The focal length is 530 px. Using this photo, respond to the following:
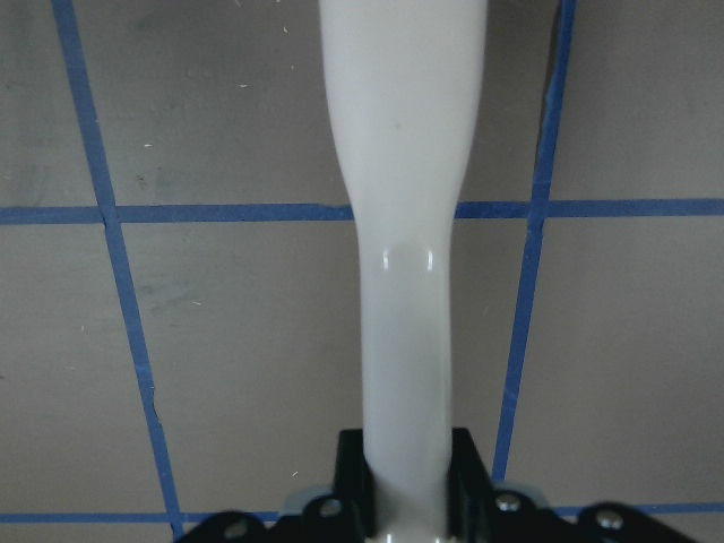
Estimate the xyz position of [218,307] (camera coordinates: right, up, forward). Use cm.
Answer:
(-8.7, -2.0, 31.5)

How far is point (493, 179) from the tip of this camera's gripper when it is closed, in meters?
0.172

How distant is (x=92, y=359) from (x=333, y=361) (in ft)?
0.497

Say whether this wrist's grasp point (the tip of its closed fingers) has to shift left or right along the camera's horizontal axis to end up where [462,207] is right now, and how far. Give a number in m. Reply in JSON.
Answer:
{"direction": "right", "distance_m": 0.042}

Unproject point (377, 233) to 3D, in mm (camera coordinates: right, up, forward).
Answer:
(3, 10, 133)

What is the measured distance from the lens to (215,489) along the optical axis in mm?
379

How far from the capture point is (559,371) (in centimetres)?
33.7

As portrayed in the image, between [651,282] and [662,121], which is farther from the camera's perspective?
[651,282]

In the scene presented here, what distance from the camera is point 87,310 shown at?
12.41 inches

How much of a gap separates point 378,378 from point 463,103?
0.072m

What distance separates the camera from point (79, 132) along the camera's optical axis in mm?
270

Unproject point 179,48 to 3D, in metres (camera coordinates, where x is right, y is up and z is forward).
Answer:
(-0.089, 0.109, 0.253)

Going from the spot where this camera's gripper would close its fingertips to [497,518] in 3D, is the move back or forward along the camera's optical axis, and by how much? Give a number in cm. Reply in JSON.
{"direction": "back", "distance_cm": 5.2}

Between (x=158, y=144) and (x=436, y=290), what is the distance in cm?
20.0

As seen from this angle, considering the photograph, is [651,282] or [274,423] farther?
[274,423]

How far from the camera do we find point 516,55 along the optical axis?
253mm

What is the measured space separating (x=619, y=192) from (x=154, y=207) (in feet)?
0.833

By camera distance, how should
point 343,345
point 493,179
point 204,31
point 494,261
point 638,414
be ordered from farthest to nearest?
point 638,414 > point 343,345 > point 494,261 > point 493,179 > point 204,31

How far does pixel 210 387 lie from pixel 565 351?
0.744ft

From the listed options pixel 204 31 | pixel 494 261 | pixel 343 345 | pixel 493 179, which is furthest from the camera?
pixel 343 345

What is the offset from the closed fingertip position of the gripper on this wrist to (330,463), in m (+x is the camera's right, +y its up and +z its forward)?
(-0.035, -0.076, 0.208)

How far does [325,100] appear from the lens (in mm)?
264

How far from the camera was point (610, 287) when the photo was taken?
31.1 centimetres

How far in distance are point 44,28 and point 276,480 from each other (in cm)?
30.7

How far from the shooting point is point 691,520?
1.307ft

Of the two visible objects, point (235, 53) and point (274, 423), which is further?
point (274, 423)

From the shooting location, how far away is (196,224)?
29.2cm
